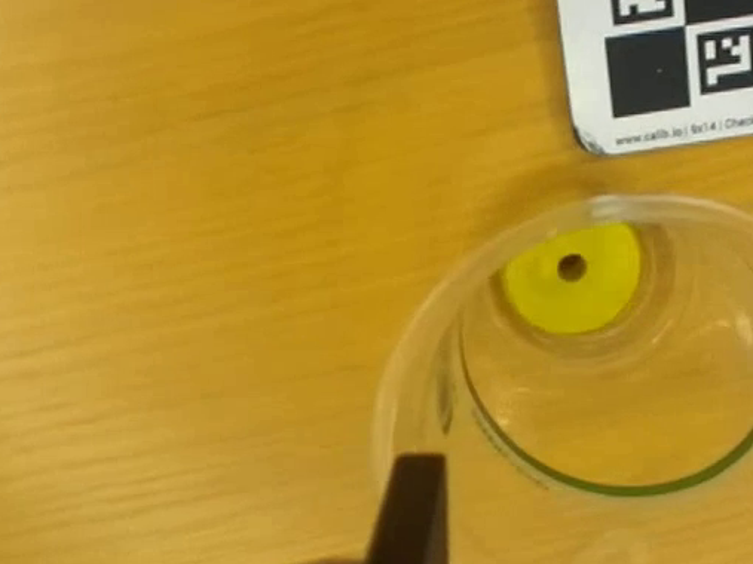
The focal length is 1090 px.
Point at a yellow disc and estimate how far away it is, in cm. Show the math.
Pixel: (569, 281)
Endpoints: (512, 307), (641, 259)
Size in the image = √((641 − 512)² + (307 − 259)²) = 138 px
Actual size ≈ 3.6 cm
Depth = focal length × actual size / size in the image = 1090 × 3.6 / 138 = 28.4 cm
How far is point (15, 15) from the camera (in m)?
0.265
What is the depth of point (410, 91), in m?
0.276
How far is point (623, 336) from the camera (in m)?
0.306
